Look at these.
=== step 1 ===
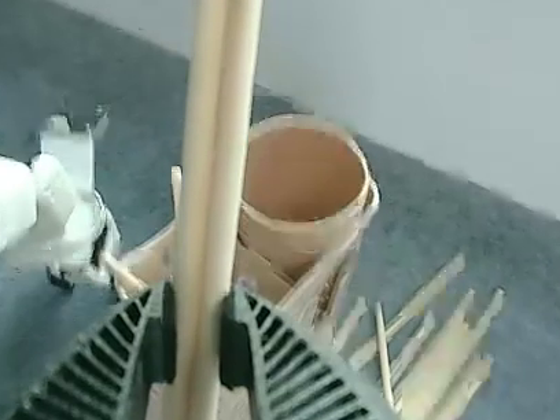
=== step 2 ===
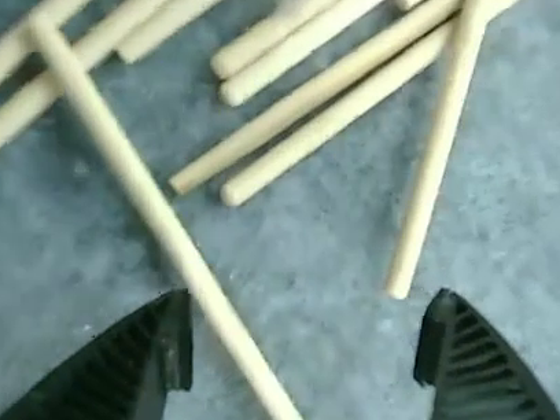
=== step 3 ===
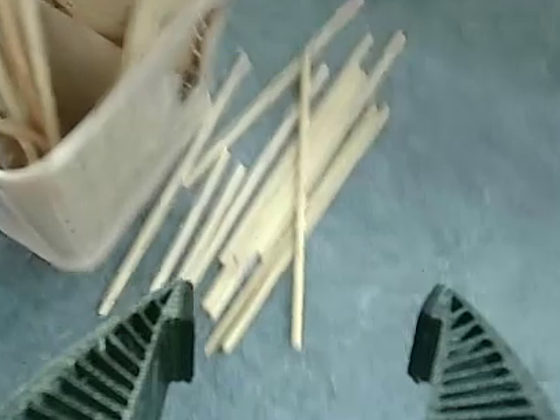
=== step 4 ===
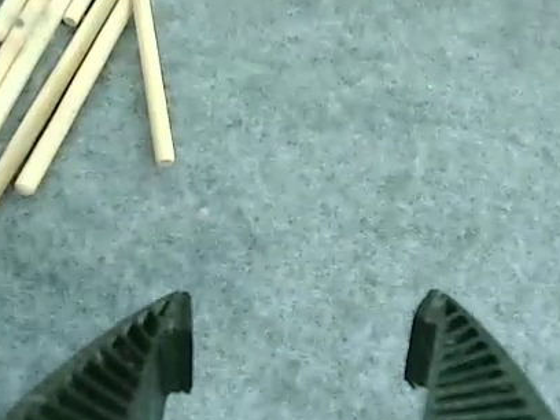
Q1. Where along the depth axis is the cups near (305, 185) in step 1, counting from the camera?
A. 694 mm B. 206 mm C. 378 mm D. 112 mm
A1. C

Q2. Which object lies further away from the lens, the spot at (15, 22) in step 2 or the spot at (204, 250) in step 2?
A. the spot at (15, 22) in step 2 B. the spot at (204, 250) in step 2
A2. B

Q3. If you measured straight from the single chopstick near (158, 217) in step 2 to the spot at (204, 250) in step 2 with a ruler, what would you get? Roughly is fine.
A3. 15 mm

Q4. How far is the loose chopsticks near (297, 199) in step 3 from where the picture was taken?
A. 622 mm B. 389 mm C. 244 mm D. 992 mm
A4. B

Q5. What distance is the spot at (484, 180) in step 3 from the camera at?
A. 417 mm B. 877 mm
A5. A

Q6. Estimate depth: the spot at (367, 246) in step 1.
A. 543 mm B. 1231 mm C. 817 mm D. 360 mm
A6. A

